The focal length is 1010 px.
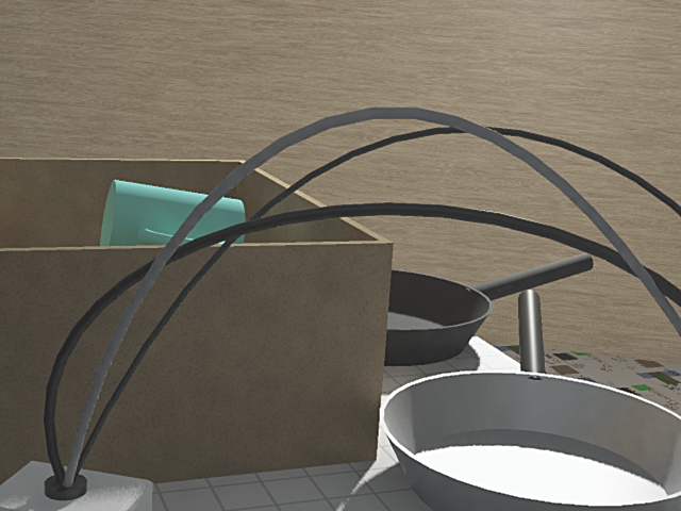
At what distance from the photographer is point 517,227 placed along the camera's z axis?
0.432 meters

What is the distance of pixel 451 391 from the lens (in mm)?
829

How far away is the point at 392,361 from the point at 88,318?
0.512m

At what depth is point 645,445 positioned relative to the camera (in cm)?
78.4

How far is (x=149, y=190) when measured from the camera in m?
0.785

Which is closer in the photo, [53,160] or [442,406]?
[442,406]

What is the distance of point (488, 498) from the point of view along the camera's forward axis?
2.089 feet

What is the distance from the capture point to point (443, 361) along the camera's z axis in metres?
1.005

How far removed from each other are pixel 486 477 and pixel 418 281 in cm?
44.1

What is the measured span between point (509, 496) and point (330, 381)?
0.168m

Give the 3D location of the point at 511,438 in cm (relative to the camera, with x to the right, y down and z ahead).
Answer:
(13.8, 14.8, 81.6)

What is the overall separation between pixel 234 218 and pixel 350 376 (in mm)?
158

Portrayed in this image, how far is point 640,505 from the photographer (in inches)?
24.67

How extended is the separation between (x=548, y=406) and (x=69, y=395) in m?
0.392

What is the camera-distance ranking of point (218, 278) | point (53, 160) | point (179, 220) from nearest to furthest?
point (218, 278)
point (179, 220)
point (53, 160)

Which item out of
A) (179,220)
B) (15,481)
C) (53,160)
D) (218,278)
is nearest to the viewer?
(15,481)

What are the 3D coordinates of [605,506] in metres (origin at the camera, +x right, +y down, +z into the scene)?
(0.164, 0.154, 0.621)

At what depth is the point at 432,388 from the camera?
0.819m

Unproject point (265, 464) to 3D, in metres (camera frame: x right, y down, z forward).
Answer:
(-0.055, 0.153, 0.735)

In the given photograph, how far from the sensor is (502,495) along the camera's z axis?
62.9 cm

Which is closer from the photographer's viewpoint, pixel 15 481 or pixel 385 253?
pixel 15 481

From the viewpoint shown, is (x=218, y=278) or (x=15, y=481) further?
(x=218, y=278)

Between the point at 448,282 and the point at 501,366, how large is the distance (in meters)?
0.167
